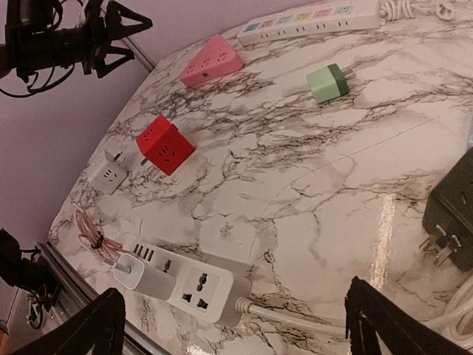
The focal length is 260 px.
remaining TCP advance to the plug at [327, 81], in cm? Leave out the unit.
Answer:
23.3
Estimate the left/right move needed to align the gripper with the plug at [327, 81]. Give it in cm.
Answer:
right 11.5
